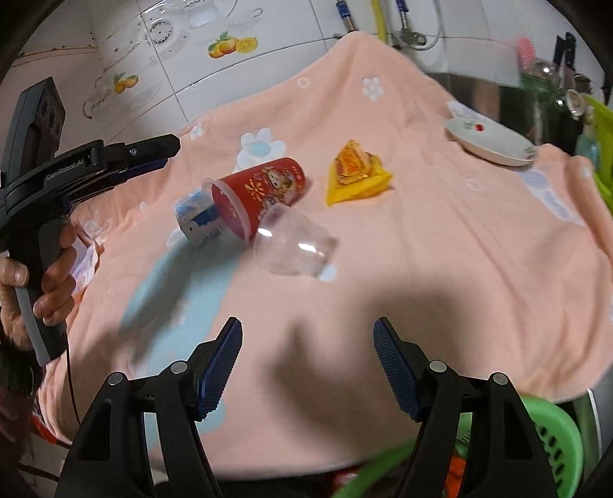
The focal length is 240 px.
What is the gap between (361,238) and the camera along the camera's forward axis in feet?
0.759

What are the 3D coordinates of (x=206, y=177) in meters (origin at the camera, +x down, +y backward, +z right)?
(-0.172, -0.438, -0.205)

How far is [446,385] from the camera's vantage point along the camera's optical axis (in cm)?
6.1

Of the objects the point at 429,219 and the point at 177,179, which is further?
the point at 177,179

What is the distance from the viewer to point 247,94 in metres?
0.387

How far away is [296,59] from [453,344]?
53.2cm

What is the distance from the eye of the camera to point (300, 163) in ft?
1.276

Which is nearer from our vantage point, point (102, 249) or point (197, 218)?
point (197, 218)

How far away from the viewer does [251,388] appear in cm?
16.1

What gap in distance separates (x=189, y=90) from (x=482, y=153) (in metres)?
0.553

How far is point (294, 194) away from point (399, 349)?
0.245 meters

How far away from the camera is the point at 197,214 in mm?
284

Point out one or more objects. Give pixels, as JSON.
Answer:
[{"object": "clear plastic cup", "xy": [292, 245]}]

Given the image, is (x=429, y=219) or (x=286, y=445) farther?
(x=429, y=219)

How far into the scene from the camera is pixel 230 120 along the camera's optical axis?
1.290 feet

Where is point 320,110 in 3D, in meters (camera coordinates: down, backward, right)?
(-0.281, -0.375, 0.028)

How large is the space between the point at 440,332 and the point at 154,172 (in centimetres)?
57.1

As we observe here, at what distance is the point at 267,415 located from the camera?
14.3cm
